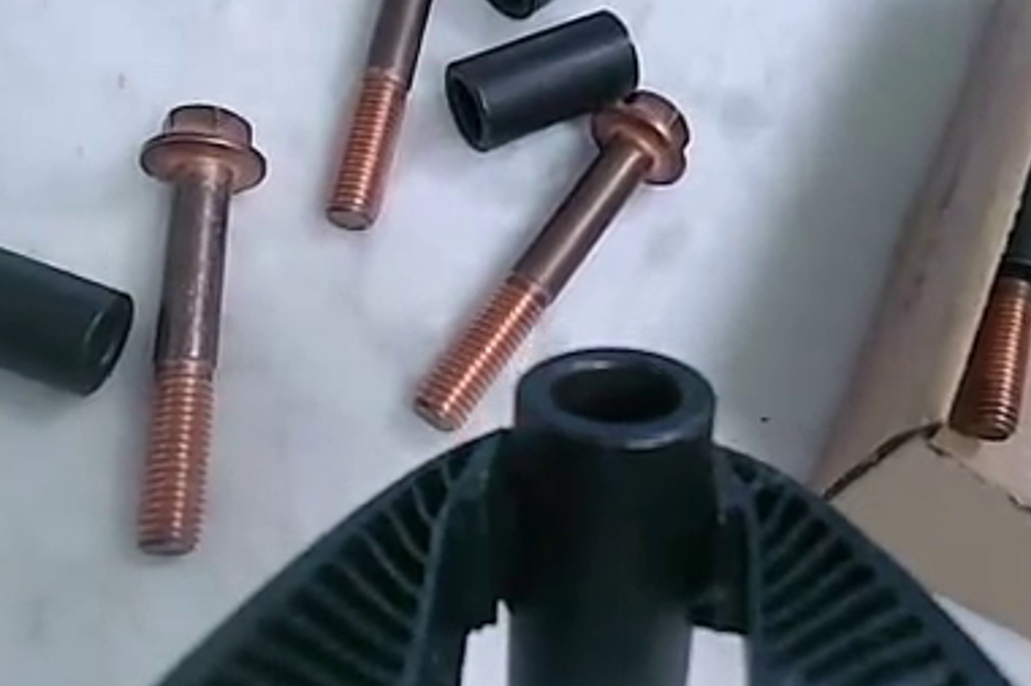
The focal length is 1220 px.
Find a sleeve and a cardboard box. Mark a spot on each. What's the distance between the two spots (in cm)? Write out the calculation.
Sleeve: pixel (609, 627), depth ≈ 12.3 cm
Cardboard box: pixel (983, 180), depth ≈ 20.9 cm
Difference across the image ≈ 8.0 cm
Depth difference = 20.9 - 12.3 = 8.6 cm
Distance = √(difference across the image² + depth difference²) = √(8.0² + 8.6²) = 11.7 cm
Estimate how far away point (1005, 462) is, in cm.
23.2
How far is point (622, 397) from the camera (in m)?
0.13
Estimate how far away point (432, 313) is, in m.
0.22
